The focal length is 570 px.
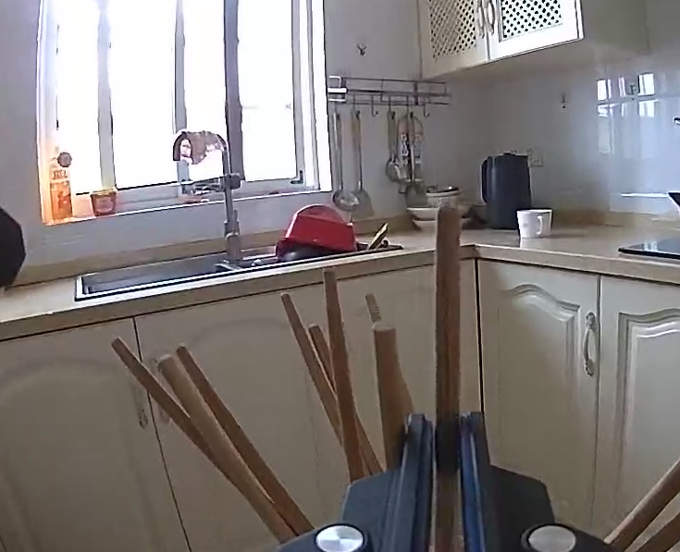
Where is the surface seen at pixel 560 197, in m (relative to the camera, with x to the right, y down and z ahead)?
(0.808, -0.298, 1.991)

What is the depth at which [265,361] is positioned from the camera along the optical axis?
1.347 m

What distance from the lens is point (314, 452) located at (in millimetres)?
1422

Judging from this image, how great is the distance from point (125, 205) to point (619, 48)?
164.2cm

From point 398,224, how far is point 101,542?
61.67 inches

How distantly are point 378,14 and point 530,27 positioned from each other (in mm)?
724

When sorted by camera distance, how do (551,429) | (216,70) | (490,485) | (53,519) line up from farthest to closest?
1. (216,70)
2. (551,429)
3. (53,519)
4. (490,485)

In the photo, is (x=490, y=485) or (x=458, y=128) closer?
(x=490, y=485)

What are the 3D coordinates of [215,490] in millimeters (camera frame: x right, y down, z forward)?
(-321, 516, 1308)

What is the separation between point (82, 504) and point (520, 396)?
1191 millimetres

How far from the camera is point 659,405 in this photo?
3.563 ft

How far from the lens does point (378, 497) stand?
98 mm

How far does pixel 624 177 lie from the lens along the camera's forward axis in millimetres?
1719

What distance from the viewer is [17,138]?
1552 mm

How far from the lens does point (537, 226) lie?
5.187 feet

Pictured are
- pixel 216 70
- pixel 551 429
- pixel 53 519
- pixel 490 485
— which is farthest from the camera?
pixel 216 70

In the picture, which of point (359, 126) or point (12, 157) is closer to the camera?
point (12, 157)

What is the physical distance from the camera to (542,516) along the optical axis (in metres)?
0.086

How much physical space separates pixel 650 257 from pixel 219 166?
1.386 metres

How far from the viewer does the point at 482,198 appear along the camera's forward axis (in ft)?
7.420

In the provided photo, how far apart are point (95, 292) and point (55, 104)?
0.774m

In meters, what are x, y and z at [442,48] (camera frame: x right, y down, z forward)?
(0.361, -0.862, 2.009)
